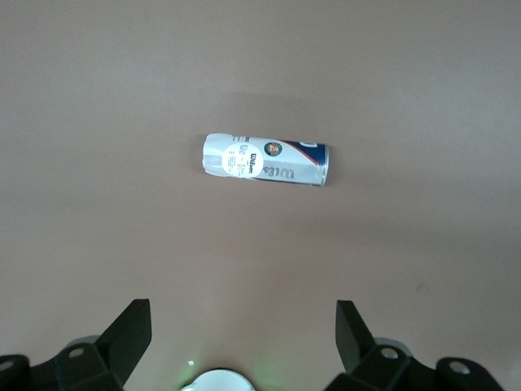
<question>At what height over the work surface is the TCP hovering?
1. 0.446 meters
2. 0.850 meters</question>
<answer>1. 0.446 meters</answer>
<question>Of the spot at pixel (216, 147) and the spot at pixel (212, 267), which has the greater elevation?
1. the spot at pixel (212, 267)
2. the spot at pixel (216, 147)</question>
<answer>2. the spot at pixel (216, 147)</answer>
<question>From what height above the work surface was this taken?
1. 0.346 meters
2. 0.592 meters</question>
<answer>2. 0.592 meters</answer>
